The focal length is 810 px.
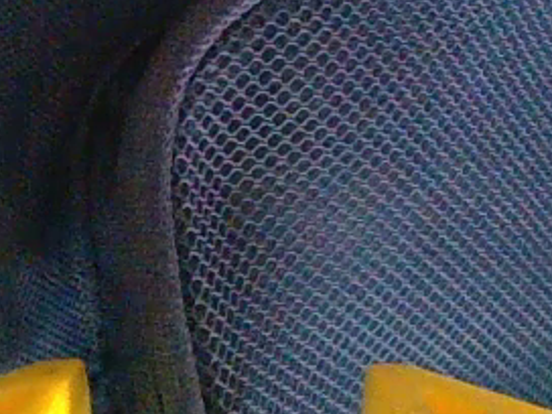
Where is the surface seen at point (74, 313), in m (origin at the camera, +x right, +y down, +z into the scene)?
(-0.025, 0.013, 0.099)

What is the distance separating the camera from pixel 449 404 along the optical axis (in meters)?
0.082

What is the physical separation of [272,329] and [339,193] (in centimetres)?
1.7

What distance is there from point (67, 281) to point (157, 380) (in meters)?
0.018

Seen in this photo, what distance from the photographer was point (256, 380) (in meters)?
0.091

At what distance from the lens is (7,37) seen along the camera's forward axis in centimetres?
8.7

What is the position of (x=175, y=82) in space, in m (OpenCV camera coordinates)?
(-0.010, -0.013, 0.081)

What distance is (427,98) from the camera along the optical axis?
0.314 feet

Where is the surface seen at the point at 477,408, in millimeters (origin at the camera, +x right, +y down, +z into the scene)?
(19, 19, 81)

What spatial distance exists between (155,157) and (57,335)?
0.098 feet

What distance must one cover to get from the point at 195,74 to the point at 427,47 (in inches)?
1.16

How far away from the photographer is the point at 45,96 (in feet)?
0.296

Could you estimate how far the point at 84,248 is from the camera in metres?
0.096

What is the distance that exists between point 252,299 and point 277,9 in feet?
0.103

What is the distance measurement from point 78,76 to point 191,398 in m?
0.038

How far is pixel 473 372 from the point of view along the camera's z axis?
0.360 feet

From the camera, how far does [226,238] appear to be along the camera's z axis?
86mm

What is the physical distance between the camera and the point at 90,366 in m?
0.100
